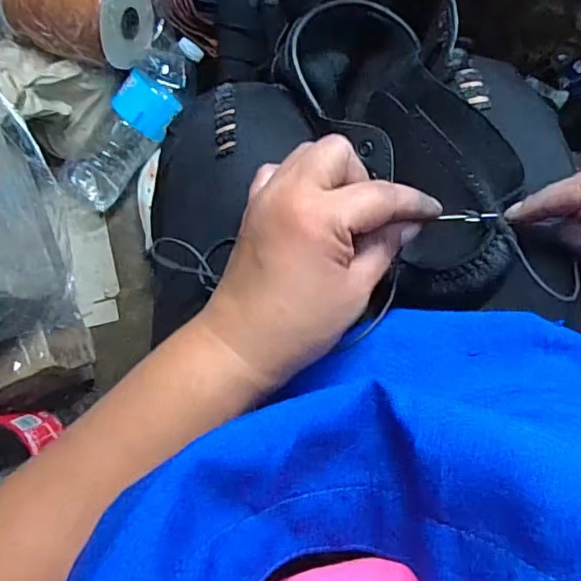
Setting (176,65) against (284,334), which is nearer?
(284,334)

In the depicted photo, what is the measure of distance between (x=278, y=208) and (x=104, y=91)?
566mm

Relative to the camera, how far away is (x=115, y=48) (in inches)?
25.19

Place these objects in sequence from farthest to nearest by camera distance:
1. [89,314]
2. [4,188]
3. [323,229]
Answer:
[89,314], [4,188], [323,229]

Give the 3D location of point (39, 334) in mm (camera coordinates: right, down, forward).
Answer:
(-248, 44, 566)

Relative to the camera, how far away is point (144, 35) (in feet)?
2.232

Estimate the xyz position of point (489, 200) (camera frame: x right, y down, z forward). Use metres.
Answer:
(0.111, -0.050, 0.299)

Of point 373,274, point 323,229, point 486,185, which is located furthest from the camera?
point 486,185

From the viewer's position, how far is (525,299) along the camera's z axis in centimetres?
30.0

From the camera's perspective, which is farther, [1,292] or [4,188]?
[4,188]

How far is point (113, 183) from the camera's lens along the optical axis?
77.5 centimetres

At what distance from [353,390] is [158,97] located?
625 mm

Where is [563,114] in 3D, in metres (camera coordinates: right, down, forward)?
(0.351, -0.226, 0.684)

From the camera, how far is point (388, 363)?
0.280 meters

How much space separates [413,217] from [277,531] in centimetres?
16.0

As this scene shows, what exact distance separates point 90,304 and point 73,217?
118 millimetres

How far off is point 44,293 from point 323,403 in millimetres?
447

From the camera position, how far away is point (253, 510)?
0.160 m

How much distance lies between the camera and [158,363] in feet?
0.819

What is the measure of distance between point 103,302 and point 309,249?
0.604 meters

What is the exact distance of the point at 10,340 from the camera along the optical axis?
1.835 ft

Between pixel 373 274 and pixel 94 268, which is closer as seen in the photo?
pixel 373 274

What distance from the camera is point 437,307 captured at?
1.007ft
